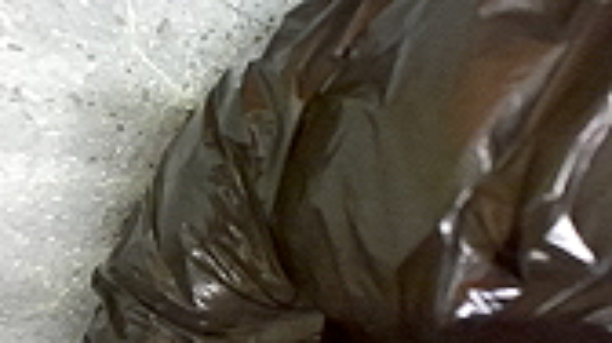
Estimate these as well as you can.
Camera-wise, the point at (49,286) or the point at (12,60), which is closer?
point at (12,60)

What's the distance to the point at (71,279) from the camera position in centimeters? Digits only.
24.9

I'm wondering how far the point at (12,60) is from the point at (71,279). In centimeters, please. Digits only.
16.1

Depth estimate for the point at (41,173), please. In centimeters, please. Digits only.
20.2

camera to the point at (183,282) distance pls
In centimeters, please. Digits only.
14.5

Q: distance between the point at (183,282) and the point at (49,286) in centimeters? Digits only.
17.1

